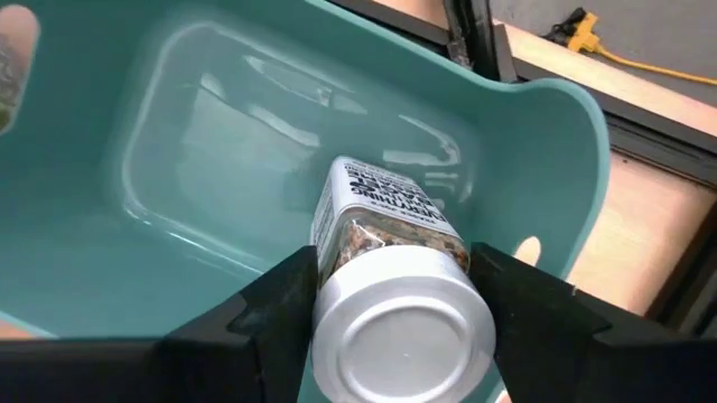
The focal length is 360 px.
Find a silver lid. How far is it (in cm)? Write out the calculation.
Position in the image: (404, 343)
Edge pixels: (314, 323), (493, 323)
Size in pixels = 493 − 314 = 179 px
Actual size ≈ 4.1 cm
Depth = focal length × actual size / size in pixels = 360 × 4.1 / 179 = 8.2 cm
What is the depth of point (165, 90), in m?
0.19
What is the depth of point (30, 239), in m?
0.15
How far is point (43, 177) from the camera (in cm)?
15.6
